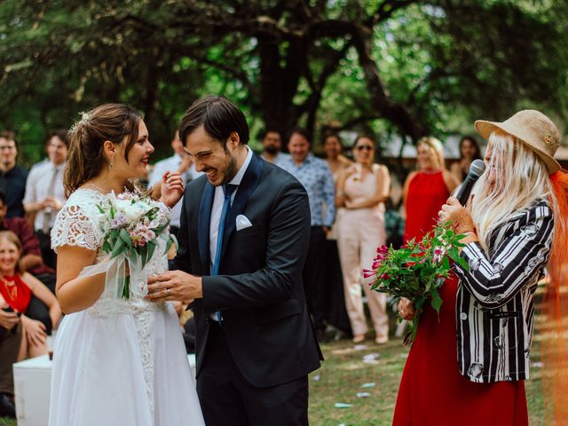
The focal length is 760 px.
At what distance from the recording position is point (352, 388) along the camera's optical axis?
684 cm

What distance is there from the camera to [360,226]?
909cm

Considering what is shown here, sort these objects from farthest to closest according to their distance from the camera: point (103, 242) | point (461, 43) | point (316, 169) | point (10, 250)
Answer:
point (461, 43), point (316, 169), point (10, 250), point (103, 242)

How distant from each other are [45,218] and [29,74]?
235 centimetres

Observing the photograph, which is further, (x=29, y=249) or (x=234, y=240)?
(x=29, y=249)

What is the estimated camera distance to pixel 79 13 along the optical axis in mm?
9062

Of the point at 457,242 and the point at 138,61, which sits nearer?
the point at 457,242

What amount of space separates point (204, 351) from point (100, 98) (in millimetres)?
8379

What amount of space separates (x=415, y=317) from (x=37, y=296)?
458 centimetres

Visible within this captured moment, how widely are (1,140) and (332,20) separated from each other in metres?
4.85

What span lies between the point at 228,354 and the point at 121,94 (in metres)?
8.86

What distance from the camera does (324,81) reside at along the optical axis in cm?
1210

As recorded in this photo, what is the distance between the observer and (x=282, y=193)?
10.9 feet

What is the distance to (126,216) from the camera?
300 centimetres

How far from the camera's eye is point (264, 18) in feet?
32.7

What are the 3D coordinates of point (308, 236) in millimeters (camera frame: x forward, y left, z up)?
(3373, -109, -105)

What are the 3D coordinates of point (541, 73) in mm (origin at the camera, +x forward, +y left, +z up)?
(12102, -4121, 2234)

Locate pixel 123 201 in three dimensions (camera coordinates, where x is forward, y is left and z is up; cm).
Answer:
(305, 65, 4)

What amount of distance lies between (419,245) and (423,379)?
2.02 ft

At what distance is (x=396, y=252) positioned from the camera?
11.0 ft

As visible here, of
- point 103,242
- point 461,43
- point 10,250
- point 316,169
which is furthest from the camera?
point 461,43

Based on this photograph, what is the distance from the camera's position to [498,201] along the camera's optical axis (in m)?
3.28

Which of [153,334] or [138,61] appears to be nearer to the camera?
[153,334]
